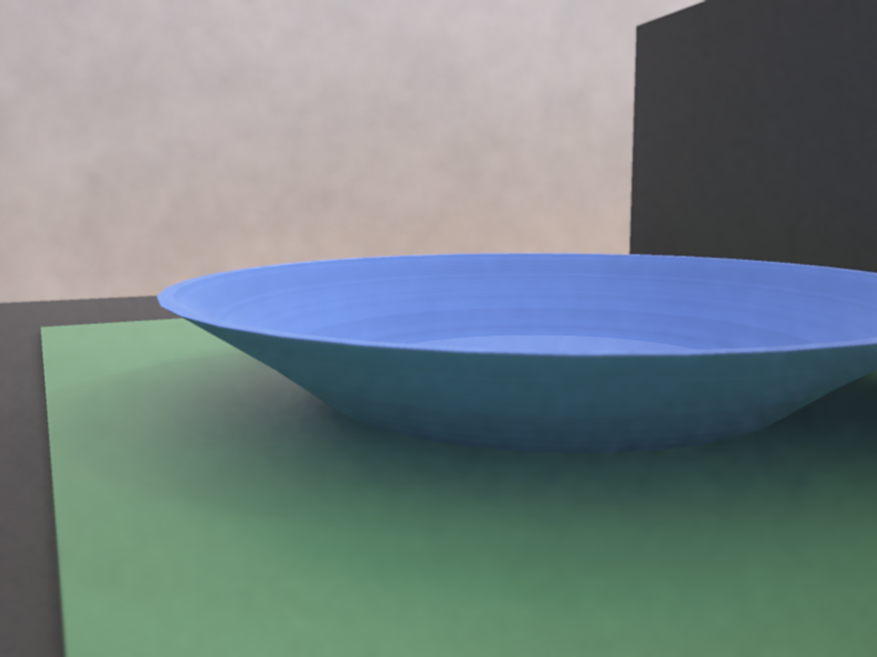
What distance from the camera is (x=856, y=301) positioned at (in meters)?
0.221

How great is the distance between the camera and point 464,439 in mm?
165

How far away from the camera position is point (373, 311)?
25.9 centimetres

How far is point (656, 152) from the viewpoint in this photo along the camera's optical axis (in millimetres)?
420

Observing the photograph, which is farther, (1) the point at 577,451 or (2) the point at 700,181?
(2) the point at 700,181

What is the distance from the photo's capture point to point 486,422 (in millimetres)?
155

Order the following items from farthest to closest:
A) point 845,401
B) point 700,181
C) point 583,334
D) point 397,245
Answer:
point 397,245 → point 700,181 → point 583,334 → point 845,401

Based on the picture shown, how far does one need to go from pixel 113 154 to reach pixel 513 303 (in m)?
0.397

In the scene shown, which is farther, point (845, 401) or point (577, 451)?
point (845, 401)

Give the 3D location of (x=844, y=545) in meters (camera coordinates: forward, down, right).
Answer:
(0.122, 0.029, 0.054)

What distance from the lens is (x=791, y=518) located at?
0.131 meters

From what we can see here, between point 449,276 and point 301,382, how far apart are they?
115 millimetres

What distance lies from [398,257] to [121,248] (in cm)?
36.6

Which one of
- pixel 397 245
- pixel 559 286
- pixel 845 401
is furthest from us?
pixel 397 245

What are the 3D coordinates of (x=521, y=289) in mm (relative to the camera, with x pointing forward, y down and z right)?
(280, -12, 25)

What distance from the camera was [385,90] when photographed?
0.641 meters

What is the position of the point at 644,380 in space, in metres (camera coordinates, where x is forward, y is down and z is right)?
(0.134, 0.008, 0.030)

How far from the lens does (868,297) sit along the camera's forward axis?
219 mm

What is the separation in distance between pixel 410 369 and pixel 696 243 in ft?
0.910

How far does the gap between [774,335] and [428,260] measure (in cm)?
10.6

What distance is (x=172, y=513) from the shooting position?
13.4 cm

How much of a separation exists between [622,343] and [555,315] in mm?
28
